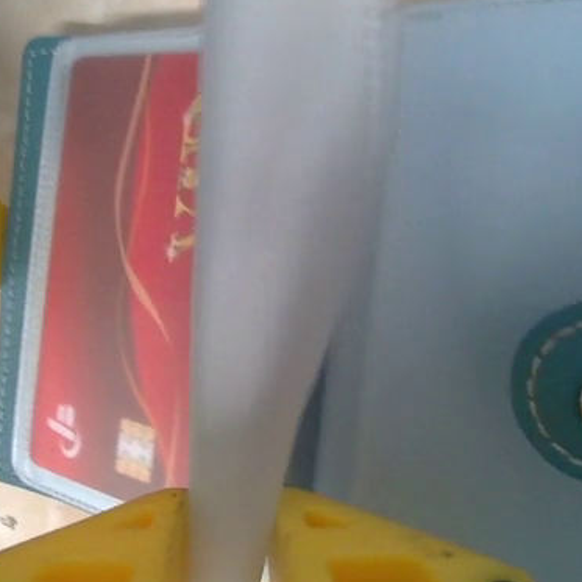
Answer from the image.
- How far sideways must you move the gripper to be aligned with the flat red credit card in inches? Reply in plain English.
- 1 inch left to line up with the flat red credit card.
- how far the pale sleeve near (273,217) from gripper fingers
In inches, please. Reply in plain English.
- roughly 2 inches
- What's the z-distance of the open card holder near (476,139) from the camera in inches? Reply in plain English.
- It's about 4 inches away.
- In the gripper frame, where vertically is the open card holder compared with the gripper's line of pointing in inches? Reply in plain English.
- Just 2 inches up.
- To center the gripper on the open card holder, go left or right? Reply in plain English.
- Going by the photo, right.
- Along the gripper's pointing direction, would the flat red credit card lie beyond a 1 inch advance?
- yep
